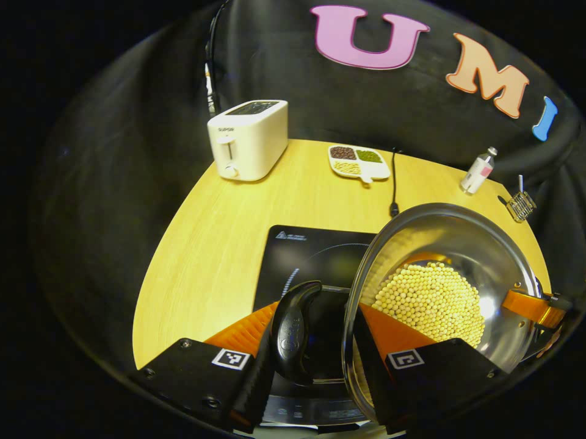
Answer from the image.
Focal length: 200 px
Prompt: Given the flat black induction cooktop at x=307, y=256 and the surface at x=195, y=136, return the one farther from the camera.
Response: The surface at x=195, y=136.

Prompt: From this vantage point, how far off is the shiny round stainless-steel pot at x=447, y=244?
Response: 16.7 cm.

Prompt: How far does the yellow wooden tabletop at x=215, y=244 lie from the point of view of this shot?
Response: 31.8 cm.

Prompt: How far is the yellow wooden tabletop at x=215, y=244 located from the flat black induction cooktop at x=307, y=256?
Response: 16.9 cm.

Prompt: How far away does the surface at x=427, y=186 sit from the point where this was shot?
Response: 42.7 cm.

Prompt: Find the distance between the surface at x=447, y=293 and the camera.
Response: 15.1 cm.

